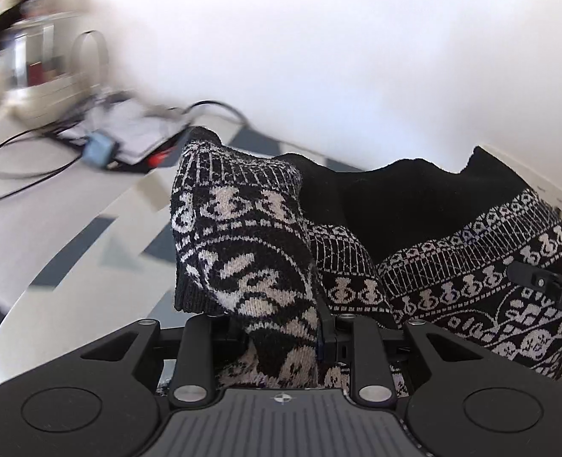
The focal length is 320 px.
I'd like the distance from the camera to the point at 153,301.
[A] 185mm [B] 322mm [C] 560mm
B
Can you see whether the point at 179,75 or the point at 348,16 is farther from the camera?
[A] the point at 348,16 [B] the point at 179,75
B
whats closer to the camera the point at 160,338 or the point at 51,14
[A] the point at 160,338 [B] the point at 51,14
A
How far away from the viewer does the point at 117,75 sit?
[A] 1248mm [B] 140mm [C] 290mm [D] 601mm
D
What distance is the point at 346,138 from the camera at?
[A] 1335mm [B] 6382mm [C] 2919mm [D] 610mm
D
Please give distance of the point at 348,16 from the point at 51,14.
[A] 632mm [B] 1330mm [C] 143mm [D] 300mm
A
